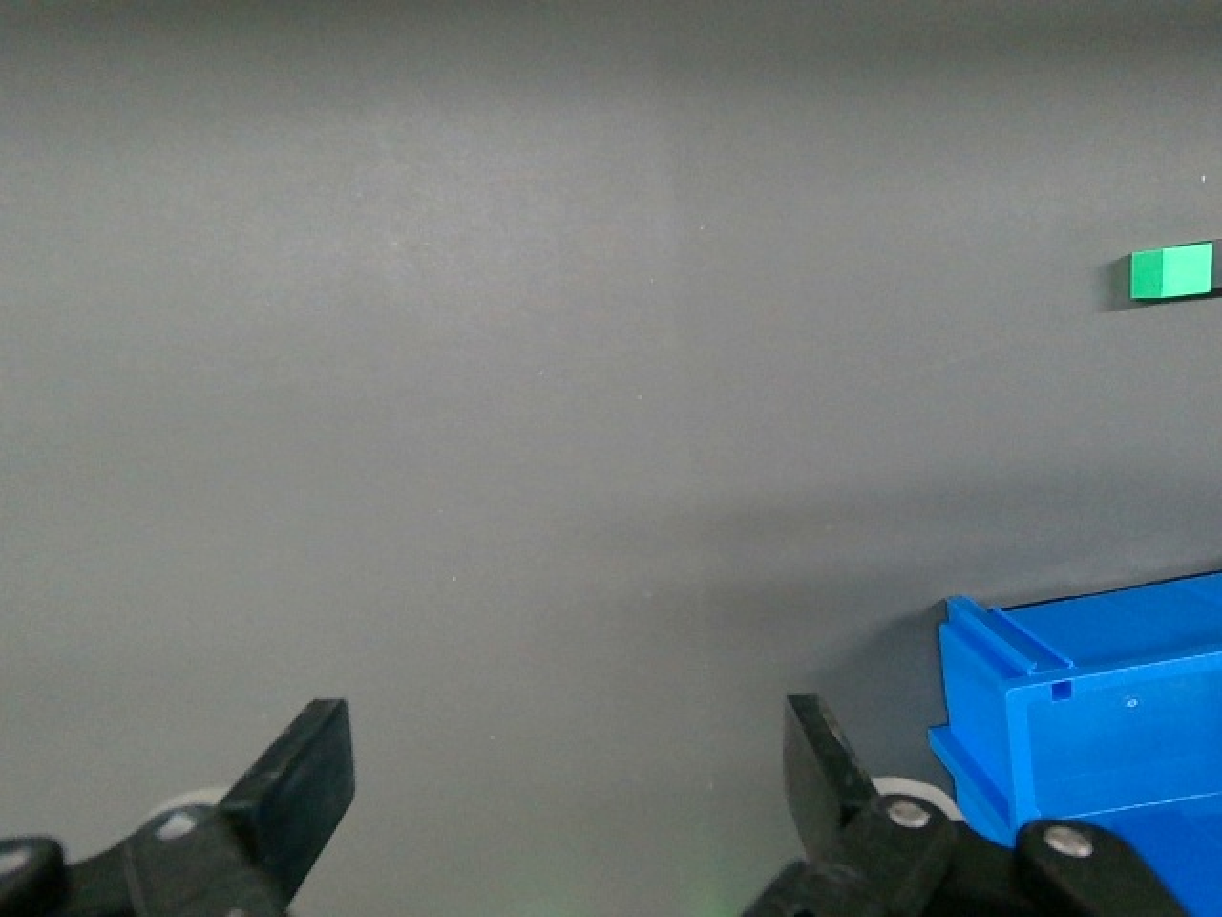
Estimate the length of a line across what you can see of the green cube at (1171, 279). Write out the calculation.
Real span ≈ 3.8 cm
Endpoints: (1168, 247), (1173, 298)
Span in the image = sqrt((1173 - 1168)^2 + (298 - 247)^2) = 51 px
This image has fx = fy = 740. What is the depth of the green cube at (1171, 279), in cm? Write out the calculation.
Distance from the camera = focal length * real span / span in the image = 740 * 3.8 / 51 = 55.1 cm
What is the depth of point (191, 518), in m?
0.594
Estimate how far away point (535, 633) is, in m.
0.611
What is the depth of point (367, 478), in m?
0.590
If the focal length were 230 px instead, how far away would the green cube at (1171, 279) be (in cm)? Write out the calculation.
Distance from the camera = focal length * real span / span in the image = 230 * 3.8 / 51 = 17.1 cm
